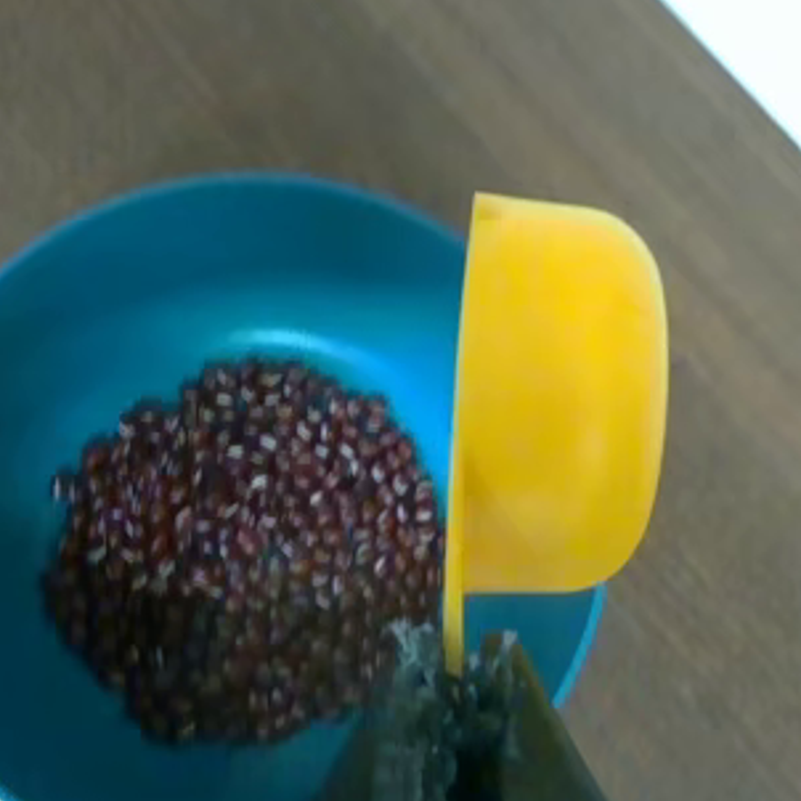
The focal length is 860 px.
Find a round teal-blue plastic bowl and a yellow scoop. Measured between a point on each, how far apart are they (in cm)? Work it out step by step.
Round teal-blue plastic bowl: pixel (224, 266), depth ≈ 25.2 cm
Yellow scoop: pixel (566, 327), depth ≈ 10.9 cm
Difference across the image ≈ 8.8 cm
Depth difference = 25.2 − 10.9 = 14.3 cm
Straight-line distance = √(difference across the image² + depth difference²) = √(8.8² + 14.3²) = 16.8 cm
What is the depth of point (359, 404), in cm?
28.0
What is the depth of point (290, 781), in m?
0.234
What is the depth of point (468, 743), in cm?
7.4
